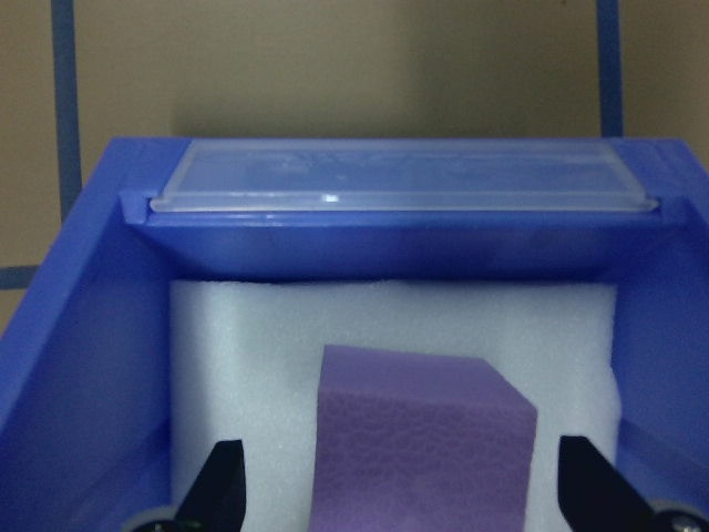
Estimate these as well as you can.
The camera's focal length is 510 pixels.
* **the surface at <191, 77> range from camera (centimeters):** 22.6
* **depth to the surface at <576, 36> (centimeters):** 22.5
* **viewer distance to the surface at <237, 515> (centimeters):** 13.4
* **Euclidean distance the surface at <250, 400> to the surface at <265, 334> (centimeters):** 2.7
